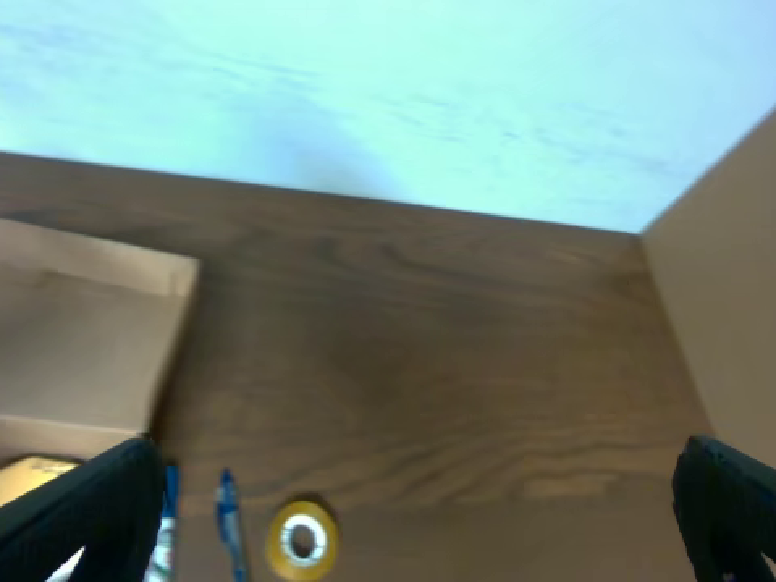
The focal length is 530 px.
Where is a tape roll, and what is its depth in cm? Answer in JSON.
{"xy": [296, 514], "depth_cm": 42.1}
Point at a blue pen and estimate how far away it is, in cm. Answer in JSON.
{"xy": [228, 511], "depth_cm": 41.4}
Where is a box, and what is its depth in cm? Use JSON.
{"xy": [44, 309], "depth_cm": 45.5}
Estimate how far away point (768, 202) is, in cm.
57.9
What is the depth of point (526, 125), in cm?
57.1
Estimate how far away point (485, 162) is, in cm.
61.2
